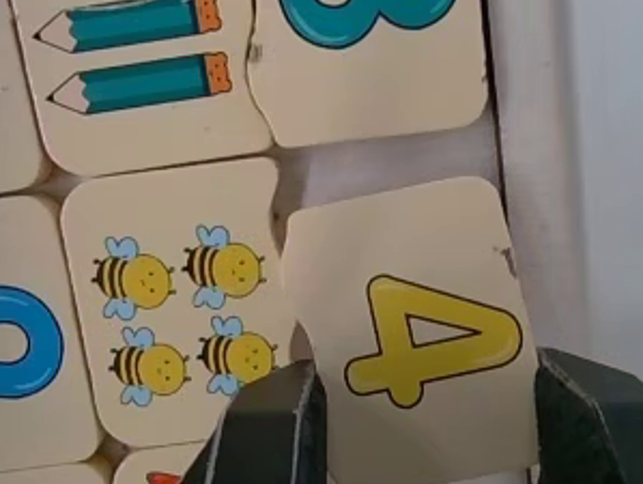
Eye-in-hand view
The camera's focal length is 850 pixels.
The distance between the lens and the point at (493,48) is 0.110m.
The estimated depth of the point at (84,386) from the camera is 0.117m.
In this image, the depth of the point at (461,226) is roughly 0.100m.
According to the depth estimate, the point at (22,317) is 0.114m from the camera.
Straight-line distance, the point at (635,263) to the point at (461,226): 0.033m.
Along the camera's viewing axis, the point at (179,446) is 0.118m out.
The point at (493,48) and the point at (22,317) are 0.072m apart.
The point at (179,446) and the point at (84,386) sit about 0.016m from each other.
